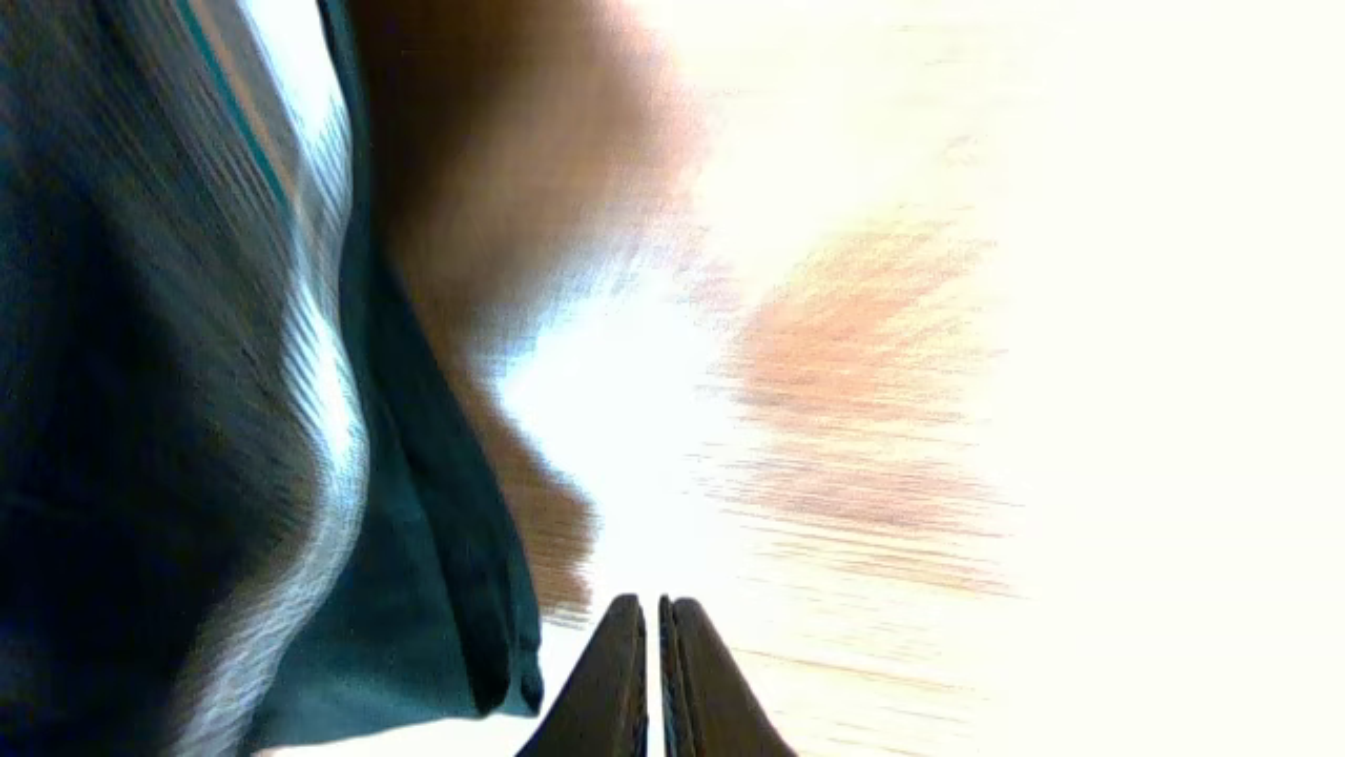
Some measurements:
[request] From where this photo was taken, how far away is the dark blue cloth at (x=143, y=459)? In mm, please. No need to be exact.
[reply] 134 mm
